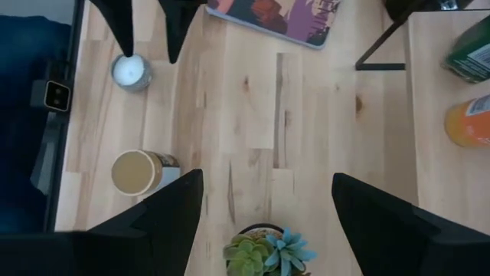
Relative to where the hand is now, is the orange-topped jar left or right?
Answer: Right.
Along the gripper's pointing direction, would the orange-topped jar lie beyond a 0.3 m advance? Write 1 for yes and 0 for no.
Answer: 0
